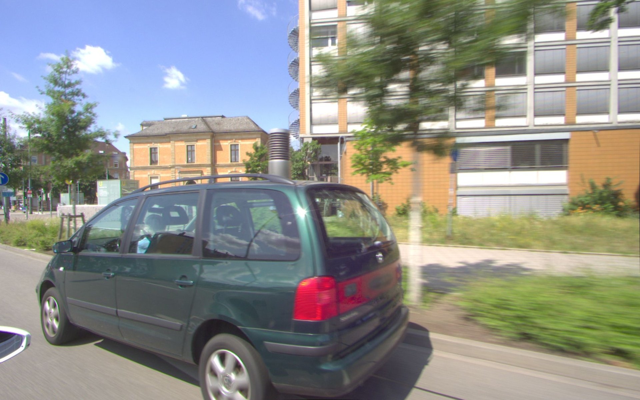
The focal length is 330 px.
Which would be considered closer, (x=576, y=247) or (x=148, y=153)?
(x=576, y=247)

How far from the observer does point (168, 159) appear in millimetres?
47328

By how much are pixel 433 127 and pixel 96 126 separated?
10825 mm

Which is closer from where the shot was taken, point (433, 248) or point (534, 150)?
point (433, 248)

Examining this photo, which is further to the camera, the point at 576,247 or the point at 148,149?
the point at 148,149

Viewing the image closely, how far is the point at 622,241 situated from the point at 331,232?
1065 centimetres

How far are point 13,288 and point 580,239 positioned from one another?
45.4 ft

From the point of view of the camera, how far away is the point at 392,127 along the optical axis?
4.57 meters

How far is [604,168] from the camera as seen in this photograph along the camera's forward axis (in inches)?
684

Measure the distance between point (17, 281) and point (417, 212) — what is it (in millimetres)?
8120

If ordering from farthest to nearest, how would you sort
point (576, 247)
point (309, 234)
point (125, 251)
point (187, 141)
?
1. point (187, 141)
2. point (576, 247)
3. point (125, 251)
4. point (309, 234)

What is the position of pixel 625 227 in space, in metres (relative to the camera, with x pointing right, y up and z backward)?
(10.33, -0.70, -11.07)

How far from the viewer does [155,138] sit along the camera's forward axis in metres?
47.4

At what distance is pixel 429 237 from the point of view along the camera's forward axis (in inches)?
422

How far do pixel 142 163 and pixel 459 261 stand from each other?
50216mm

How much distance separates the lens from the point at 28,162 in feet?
60.3

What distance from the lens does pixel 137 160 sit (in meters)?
48.1

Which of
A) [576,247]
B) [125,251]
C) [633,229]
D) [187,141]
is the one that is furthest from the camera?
[187,141]

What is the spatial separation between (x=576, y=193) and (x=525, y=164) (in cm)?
287

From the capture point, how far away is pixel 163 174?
4747cm

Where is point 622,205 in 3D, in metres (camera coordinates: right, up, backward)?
(15.90, 0.01, -17.25)

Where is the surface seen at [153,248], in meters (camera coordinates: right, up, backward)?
(-1.37, -0.33, -2.69)

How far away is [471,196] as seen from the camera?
18807 millimetres
